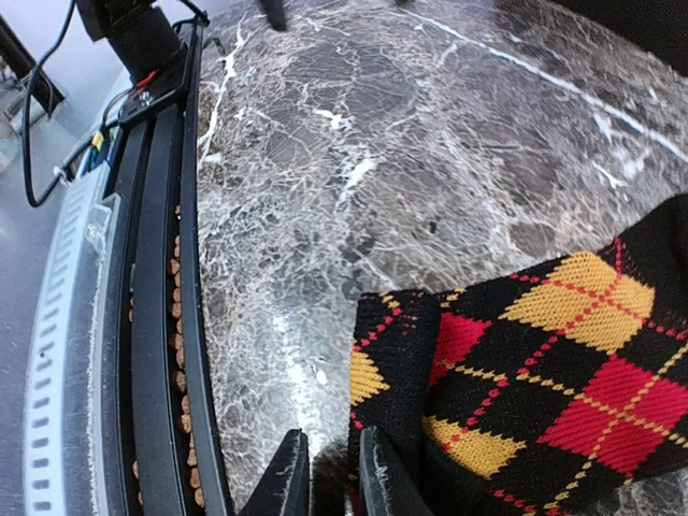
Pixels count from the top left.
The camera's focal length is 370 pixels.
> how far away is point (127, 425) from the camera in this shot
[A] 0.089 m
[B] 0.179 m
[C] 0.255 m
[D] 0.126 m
[D]
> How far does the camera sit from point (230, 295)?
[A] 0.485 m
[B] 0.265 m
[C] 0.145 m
[C]
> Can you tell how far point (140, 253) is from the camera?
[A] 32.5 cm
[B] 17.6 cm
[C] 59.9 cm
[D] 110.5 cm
[B]
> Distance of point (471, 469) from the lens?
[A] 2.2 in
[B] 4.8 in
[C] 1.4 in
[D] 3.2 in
[D]
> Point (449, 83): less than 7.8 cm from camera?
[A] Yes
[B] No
[B]
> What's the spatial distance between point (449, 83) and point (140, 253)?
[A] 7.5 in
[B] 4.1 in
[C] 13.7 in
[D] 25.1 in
[A]
